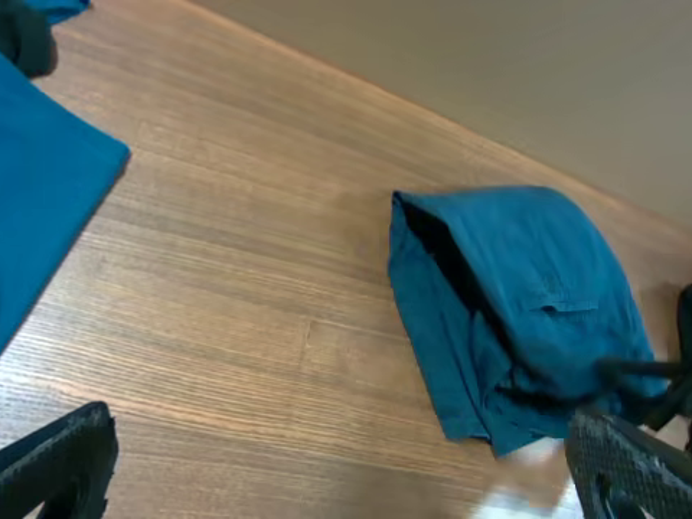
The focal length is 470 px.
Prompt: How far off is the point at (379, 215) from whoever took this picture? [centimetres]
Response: 45.7 centimetres

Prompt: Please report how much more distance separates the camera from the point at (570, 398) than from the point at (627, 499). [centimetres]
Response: 32.9 centimetres

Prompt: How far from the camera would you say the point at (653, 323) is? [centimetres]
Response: 56.5 centimetres

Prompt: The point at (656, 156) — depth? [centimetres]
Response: 54.7 centimetres

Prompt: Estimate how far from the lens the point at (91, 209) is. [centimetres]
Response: 34.3 centimetres

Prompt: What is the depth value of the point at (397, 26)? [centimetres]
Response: 44.6 centimetres

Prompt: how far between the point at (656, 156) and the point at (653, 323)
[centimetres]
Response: 20.1 centimetres

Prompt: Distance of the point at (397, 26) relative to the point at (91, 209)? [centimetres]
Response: 31.8 centimetres

